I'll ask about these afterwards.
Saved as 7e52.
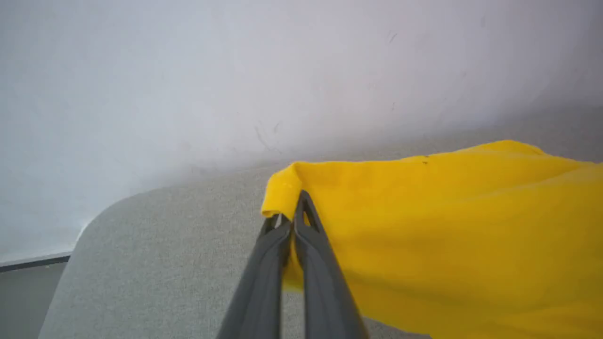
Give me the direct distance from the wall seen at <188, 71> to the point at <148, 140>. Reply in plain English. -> About 0.177 metres.
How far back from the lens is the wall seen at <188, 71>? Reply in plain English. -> Roughly 0.350 metres.
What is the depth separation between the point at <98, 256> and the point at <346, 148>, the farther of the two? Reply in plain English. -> Estimated 0.190 metres.
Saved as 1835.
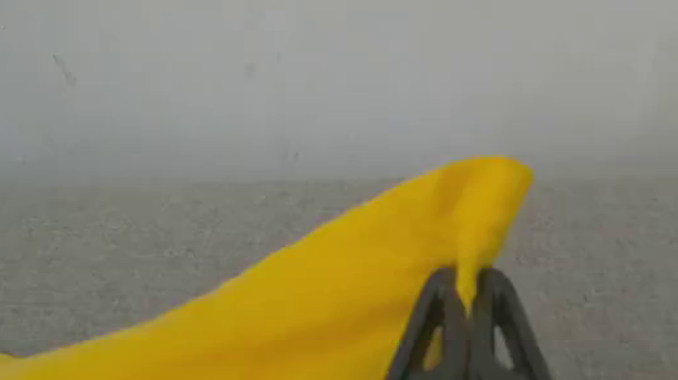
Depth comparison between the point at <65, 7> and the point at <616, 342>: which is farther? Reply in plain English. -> Probably the point at <65, 7>.
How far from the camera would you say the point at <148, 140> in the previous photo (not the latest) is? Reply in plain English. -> I'd say 0.439 metres.
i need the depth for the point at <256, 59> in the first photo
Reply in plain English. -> That's 0.346 metres.
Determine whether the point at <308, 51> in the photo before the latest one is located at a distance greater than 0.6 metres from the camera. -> No.
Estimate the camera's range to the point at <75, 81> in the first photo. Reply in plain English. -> It's about 0.341 metres away.
